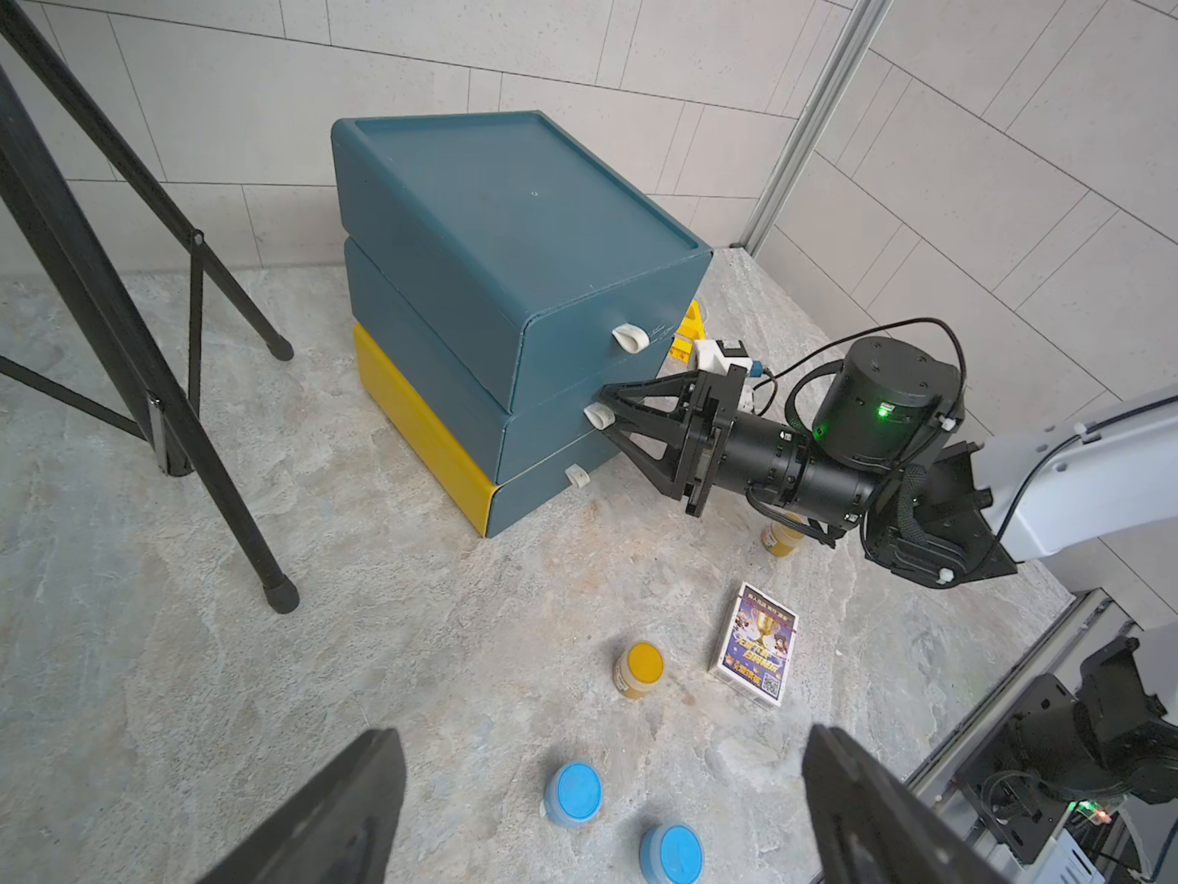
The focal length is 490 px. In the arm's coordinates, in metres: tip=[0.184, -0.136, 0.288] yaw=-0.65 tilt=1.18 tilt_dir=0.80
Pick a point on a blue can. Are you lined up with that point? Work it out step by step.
Blue can: pixel (662, 839)
Spot straight below the gripper: (474, 851)
Error right in the picture ≈ 0.115 m
Error up in the picture ≈ 0.006 m
Picture right, in the arm's axes = (cos(yaw), sin(yaw)) = (cos(-0.65), sin(-0.65)) = (0.796, -0.605)
Picture up, in the arm's axes = (-sin(yaw), cos(yaw)) = (0.605, 0.796)
Move = error right · picture right + error up · picture up = 0.115 · (0.796, -0.605) + 0.006 · (0.605, 0.796) = (0.095, -0.065) m
Target = tip + move = (0.184, -0.136) + (0.095, -0.065) = (0.279, -0.201) m
Length of the move = √(0.095² + (-0.065)²) = 0.115 m
Lined up (within 0.02 m)? 0.115 ≥ 0.02, so no
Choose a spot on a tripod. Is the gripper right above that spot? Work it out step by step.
Tripod: pixel (49, 216)
Spot straight below the gripper: (474, 851)
Error right in the picture ≈ -0.221 m
Error up in the picture ≈ 0.179 m
Picture right, in the arm's axes = (cos(yaw), sin(yaw)) = (cos(-0.65), sin(-0.65)) = (0.796, -0.605)
Picture up, in the arm's axes = (-sin(yaw), cos(yaw)) = (0.605, 0.796)
Move = error right · picture right + error up · picture up = -0.221 · (0.796, -0.605) + 0.179 · (0.605, 0.796) = (-0.068, 0.276) m
Target = tip + move = (0.184, -0.136) + (-0.068, 0.276) = (0.116, 0.140) m
Length of the move = √((-0.068)² + 0.276²) = 0.284 m
Lined up (within 0.02 m)? 0.284 ≥ 0.02, so no
